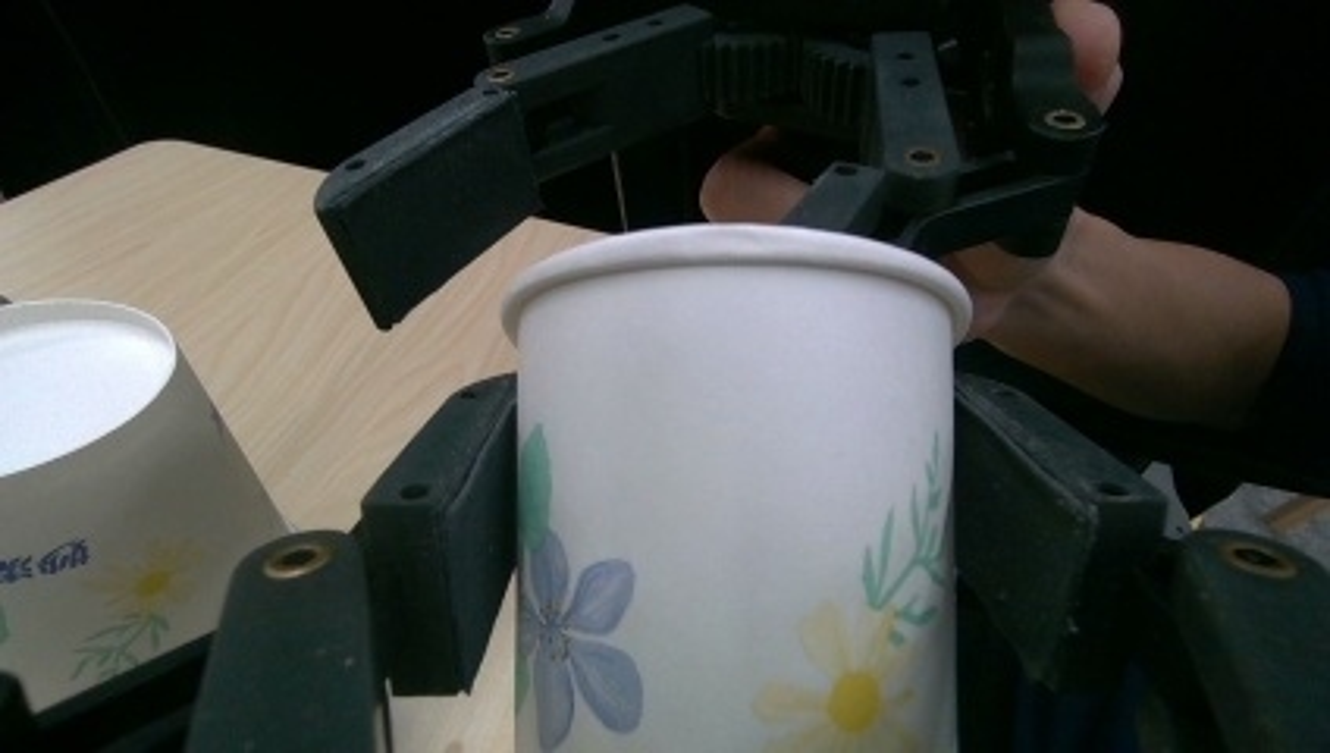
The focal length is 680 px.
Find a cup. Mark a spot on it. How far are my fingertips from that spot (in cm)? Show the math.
Where the fingertips would meet: pixel (723, 422), depth ≈ 11.4 cm
Cup: pixel (735, 622), depth ≈ 6.1 cm
Ahead = object depth - fingertip depth = 6.1 - 11.4 = -5.3 cm
Right of the fingertips ≈ -0.3 cm
Down from the fingertips ≈ 1.5 cm
Total distance = sqrt(ahead^2 + right^2 + down^2) = sqrt((-5.3)^2 + (-0.3)^2 + 1.5^2) = 5.5 cm
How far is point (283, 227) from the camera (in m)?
0.505
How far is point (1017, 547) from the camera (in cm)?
7.3
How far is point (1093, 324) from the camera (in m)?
0.287
